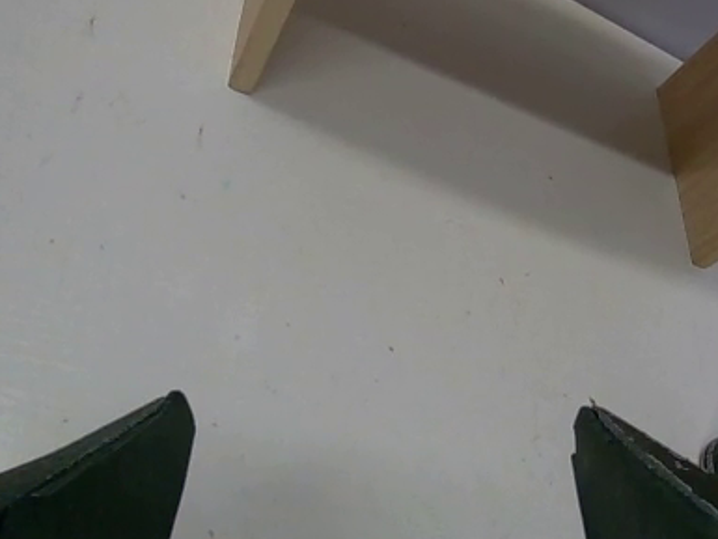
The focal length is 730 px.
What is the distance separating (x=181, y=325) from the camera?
0.364 metres

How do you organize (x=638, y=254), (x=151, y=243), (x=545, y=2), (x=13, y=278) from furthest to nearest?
(x=545, y=2) > (x=638, y=254) > (x=151, y=243) > (x=13, y=278)

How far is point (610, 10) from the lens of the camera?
0.696 m

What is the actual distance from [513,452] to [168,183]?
24.3 centimetres

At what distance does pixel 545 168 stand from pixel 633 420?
19.8 centimetres

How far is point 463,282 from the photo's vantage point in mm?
457

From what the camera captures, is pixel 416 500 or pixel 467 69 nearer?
pixel 416 500

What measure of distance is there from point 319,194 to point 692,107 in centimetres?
37.9

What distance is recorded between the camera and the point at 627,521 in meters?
0.108

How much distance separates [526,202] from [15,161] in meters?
0.324

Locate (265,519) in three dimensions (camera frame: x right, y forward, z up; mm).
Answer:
(-43, 333, -116)

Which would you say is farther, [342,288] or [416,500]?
[342,288]

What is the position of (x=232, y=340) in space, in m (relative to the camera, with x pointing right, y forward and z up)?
(-0.063, 0.372, -0.036)

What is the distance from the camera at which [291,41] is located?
0.495m

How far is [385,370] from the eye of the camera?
1.314 feet

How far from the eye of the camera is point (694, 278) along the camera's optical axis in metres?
0.568

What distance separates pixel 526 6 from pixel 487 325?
33.4 cm

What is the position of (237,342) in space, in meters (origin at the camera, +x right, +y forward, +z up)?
(-0.061, 0.372, -0.037)

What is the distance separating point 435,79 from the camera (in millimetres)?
542

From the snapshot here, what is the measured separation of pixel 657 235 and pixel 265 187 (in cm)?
32.5

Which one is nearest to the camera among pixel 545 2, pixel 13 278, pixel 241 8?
pixel 13 278

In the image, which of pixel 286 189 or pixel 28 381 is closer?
pixel 28 381

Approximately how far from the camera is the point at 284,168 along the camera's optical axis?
44.0 cm
